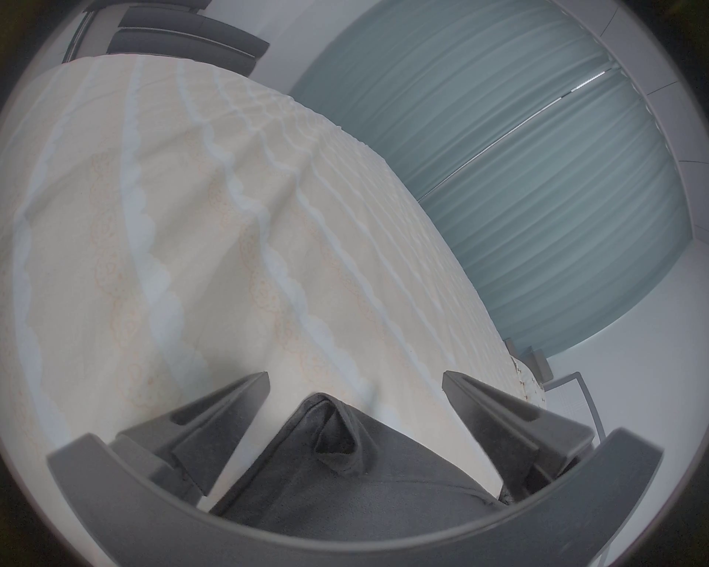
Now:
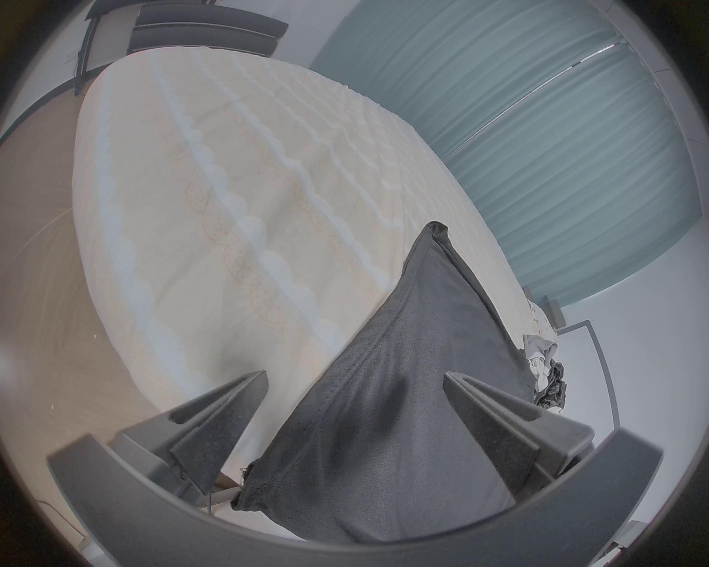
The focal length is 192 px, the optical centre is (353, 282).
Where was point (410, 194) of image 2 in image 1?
[281, 291]
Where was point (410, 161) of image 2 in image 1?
[348, 195]
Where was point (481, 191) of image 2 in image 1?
[463, 234]
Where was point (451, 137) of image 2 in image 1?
[431, 173]
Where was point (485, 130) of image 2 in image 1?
[469, 165]
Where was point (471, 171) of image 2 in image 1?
[452, 211]
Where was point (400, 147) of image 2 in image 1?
[338, 172]
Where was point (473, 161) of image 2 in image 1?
[455, 200]
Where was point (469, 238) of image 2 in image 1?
[449, 327]
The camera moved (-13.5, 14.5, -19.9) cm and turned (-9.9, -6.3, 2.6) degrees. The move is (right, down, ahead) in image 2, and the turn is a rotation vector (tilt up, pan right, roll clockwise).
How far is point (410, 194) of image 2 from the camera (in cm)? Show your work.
Same point in image 1: (281, 291)
Lens distortion: too large to triangulate
Estimated depth ≈ 31.7 cm
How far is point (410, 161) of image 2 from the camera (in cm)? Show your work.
Same point in image 1: (348, 195)
Lens distortion: too large to triangulate
Estimated depth ≈ 43.9 cm
